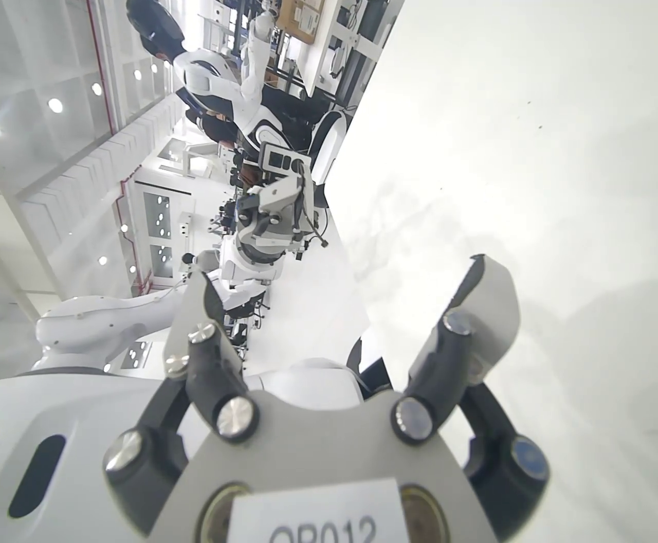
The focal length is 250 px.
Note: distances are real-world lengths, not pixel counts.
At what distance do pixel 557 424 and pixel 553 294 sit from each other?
0.270ft

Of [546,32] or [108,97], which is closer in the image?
[546,32]

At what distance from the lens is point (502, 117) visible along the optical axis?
0.21m

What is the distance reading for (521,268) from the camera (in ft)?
0.58

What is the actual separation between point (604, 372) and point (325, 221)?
2.26 m

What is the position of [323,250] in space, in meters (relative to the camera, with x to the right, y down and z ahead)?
(-0.075, -0.091, 2.281)

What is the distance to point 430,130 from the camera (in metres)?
0.28

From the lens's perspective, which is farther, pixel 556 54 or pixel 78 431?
pixel 78 431

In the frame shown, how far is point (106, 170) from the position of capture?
4.45 meters

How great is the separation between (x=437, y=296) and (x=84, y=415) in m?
0.48

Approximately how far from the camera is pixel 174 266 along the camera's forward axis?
5687 millimetres

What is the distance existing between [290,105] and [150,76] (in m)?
5.30

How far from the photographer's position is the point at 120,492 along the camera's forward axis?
0.182 ft

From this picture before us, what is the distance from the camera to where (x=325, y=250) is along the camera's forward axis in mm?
2239

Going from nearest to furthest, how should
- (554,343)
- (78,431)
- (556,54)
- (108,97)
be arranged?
(554,343) → (556,54) → (78,431) → (108,97)

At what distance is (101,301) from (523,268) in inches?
26.59

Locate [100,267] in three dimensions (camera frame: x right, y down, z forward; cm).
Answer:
(-507.4, 16.2, 498.6)

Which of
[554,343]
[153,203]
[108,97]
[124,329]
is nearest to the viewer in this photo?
[554,343]

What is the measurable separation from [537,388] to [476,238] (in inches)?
4.76

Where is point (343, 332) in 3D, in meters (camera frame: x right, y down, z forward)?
(0.091, 0.562, 1.793)

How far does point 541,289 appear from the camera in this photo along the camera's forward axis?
6.47 inches

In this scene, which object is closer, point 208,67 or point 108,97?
point 208,67

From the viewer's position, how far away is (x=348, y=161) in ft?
1.58
